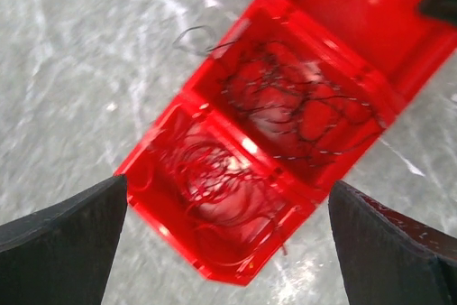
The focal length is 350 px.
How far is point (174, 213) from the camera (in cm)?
37.9
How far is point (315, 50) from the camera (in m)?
0.327
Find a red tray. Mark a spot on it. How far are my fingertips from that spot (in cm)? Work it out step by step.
Where the fingertips would meet: pixel (227, 186), depth ≈ 14.9 cm
Red tray: pixel (331, 51), depth ≈ 31.9 cm
Forward = object depth − fingertip depth = 31.9 − 14.9 = 17.0 cm
Right of the fingertips ≈ 8.8 cm
Down from the fingertips ≈ -10.1 cm
Straight-line distance = √(forward² + right² + down²) = √(17.0² + 8.8² + (-10.1)²) = 21.6 cm
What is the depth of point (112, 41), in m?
0.440
